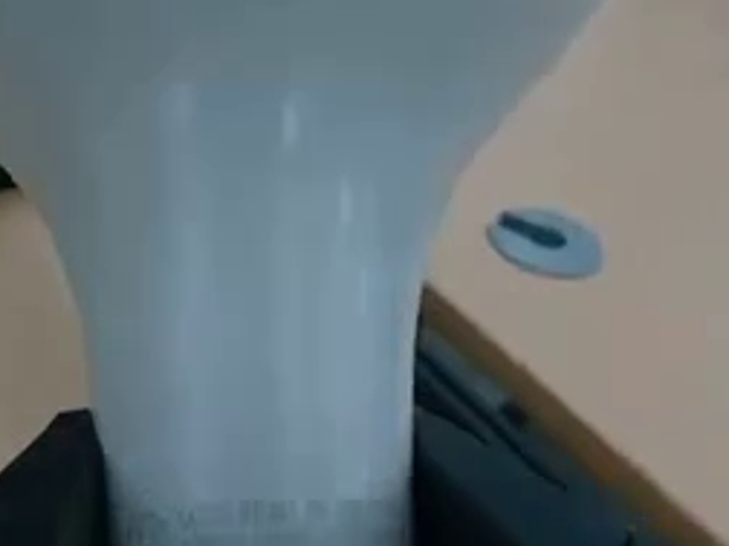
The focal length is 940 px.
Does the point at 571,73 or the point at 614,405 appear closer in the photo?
the point at 614,405

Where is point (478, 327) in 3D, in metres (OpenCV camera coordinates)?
(0.061, 0.031, 0.559)

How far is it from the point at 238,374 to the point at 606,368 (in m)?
0.488

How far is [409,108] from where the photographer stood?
90mm

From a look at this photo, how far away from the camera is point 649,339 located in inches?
22.83

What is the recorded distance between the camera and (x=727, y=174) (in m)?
0.755

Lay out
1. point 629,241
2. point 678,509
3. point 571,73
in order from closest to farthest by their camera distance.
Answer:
point 678,509, point 629,241, point 571,73

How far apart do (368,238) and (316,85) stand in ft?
0.050

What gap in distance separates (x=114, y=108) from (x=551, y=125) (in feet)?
2.345

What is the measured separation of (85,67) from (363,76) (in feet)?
0.082

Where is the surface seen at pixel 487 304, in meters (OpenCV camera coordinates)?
(0.068, 0.019, 0.575)

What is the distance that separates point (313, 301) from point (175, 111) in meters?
0.021

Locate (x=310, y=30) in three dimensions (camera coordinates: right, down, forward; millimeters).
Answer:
(-5, -21, 83)

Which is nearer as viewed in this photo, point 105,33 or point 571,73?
point 105,33

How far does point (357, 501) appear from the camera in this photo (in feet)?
0.291

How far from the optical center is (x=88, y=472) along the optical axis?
0.085 m

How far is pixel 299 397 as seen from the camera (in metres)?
0.086

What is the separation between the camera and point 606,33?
37.19 inches

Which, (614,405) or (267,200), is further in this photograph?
(614,405)

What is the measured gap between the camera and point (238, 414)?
0.085 m

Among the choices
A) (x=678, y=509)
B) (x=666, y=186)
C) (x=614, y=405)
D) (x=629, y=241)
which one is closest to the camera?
(x=678, y=509)

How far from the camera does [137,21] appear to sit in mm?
80
